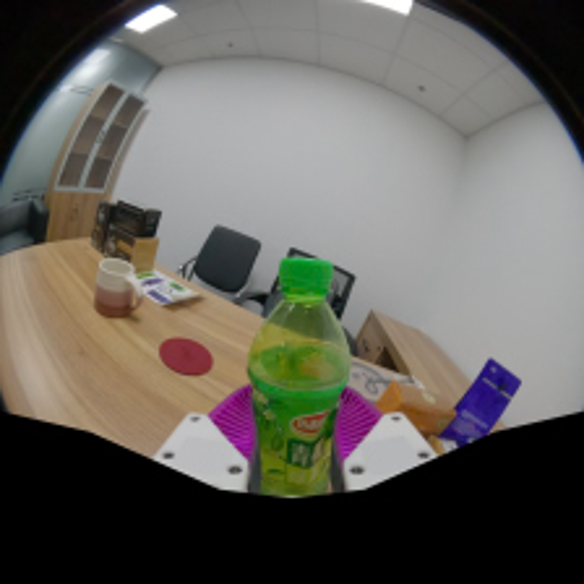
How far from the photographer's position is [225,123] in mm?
1447

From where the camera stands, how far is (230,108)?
1408 mm

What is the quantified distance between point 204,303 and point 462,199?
184.9cm

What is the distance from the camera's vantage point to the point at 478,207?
1053mm

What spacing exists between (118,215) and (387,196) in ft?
5.216

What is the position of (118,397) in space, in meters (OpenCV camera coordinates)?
(-0.202, 0.123, 0.178)

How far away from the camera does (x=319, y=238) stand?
1.570 m

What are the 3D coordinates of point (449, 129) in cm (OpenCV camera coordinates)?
(138.2, -143.0, 120.3)

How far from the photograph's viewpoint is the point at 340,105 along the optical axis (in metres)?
1.317

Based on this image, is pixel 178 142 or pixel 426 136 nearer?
pixel 426 136

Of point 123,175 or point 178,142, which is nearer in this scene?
point 178,142

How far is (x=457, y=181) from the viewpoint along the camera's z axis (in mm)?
1316

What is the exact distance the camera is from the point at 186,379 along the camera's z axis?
27.2cm

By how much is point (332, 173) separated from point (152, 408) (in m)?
1.655

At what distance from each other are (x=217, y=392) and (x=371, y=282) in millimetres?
1479

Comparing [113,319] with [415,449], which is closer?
[415,449]

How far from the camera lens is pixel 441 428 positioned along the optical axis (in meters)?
0.292
